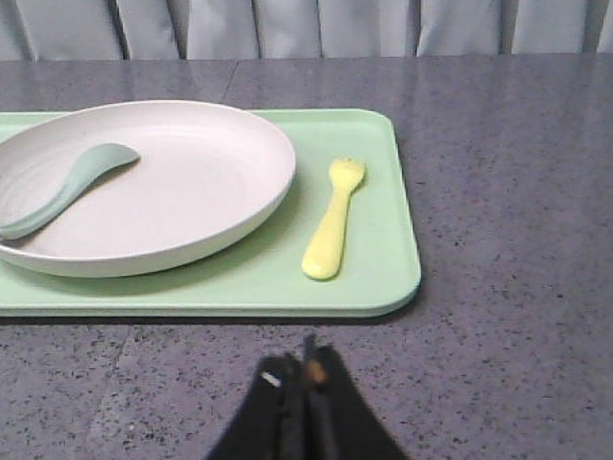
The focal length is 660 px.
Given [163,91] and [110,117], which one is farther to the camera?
[163,91]

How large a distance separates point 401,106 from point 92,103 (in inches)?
11.57

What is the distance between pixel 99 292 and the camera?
0.384 metres

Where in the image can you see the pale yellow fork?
[333, 218]

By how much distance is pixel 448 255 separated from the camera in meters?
0.412

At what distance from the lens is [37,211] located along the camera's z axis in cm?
44.7

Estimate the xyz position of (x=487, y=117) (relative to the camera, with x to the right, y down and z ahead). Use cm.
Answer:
(15.8, -9.9, 58.8)

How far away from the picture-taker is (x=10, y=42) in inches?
29.17

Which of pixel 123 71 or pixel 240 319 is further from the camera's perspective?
pixel 123 71

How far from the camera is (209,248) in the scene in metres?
0.384

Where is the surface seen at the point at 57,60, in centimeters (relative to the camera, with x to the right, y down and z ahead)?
(-28.1, -19.2, 74.7)

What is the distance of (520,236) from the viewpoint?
1.405 ft

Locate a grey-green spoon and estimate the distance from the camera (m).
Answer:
[64, 188], 0.472 m

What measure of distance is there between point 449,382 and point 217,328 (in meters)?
0.124

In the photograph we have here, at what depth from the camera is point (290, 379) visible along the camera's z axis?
0.102 meters

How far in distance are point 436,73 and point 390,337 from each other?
0.402 metres

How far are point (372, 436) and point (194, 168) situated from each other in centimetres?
44.4

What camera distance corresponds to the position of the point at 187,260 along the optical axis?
15.08 inches

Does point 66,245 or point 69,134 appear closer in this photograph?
point 66,245
